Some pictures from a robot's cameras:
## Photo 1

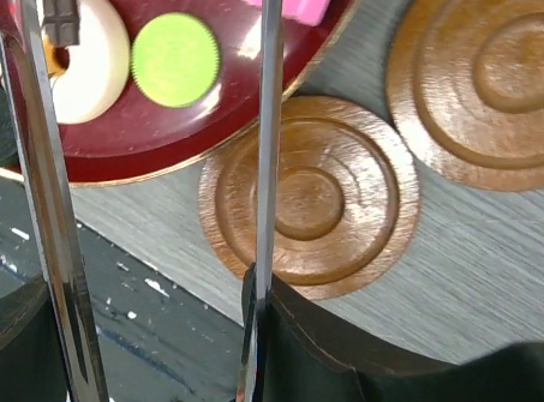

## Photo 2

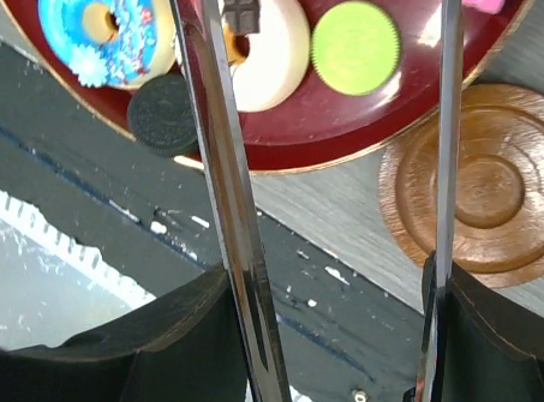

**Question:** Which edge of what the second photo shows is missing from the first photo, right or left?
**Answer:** left

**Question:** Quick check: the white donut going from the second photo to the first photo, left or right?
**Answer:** left

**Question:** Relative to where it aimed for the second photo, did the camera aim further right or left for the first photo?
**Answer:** right

